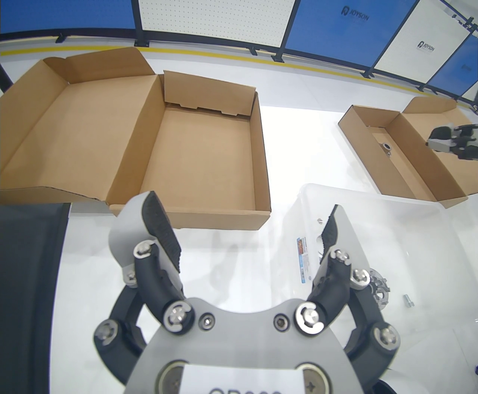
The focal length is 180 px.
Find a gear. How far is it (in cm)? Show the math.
Position in the image: (378, 288)
Endpoints: (371, 268), (386, 304)
Apparent size = √((386 - 371)² + (304 - 268)²) = 39 px
Physical size ≈ 5.1 cm
Depth = focal length × physical size / apparent size = 180 × 5.1 / 39 = 23.5 cm
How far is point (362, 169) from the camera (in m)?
0.447
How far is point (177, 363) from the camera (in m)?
0.052
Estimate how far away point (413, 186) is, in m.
0.451
